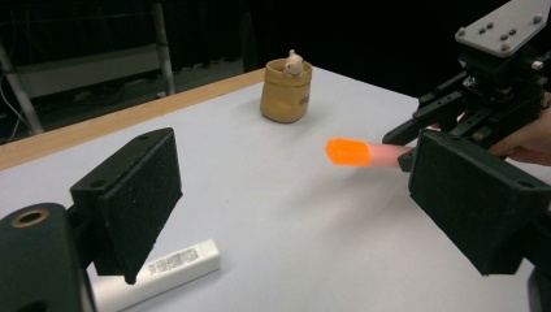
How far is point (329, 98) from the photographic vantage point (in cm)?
53.4

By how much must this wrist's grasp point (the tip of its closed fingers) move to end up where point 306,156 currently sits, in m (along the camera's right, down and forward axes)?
(0.030, -0.002, 0.261)

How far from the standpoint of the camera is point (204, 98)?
540 millimetres

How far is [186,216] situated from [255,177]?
0.09m

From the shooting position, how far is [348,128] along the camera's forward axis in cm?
44.3

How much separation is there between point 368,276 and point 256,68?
152.5cm

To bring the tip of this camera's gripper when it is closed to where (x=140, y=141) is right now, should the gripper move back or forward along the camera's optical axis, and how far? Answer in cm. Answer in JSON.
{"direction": "back", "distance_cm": 2.3}

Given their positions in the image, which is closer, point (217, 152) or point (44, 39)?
point (217, 152)

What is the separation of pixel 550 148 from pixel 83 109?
7.066 ft

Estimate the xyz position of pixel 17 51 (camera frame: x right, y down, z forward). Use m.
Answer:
(-1.431, -0.583, 1.556)

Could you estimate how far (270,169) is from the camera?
34.6 cm

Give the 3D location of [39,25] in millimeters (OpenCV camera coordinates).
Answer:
(-1325, -737, 1575)

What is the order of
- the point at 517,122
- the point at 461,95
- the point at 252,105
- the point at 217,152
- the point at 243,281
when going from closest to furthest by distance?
the point at 243,281 < the point at 517,122 < the point at 461,95 < the point at 217,152 < the point at 252,105

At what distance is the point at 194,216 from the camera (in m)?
0.28

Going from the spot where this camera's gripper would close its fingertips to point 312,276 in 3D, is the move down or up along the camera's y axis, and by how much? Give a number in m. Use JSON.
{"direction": "down", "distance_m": 0.097}

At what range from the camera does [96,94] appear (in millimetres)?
1986

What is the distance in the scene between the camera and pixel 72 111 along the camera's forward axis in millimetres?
1776

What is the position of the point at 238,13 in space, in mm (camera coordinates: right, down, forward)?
(-346, -1329, 2617)

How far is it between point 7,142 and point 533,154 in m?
2.04

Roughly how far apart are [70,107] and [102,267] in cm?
219.5

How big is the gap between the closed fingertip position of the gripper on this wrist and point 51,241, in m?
0.08

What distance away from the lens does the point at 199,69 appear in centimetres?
255.2

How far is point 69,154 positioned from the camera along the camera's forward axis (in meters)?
0.35

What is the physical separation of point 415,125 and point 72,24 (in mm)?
2096

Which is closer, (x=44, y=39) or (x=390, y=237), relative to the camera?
(x=390, y=237)

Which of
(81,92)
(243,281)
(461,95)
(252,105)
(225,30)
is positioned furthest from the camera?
(225,30)
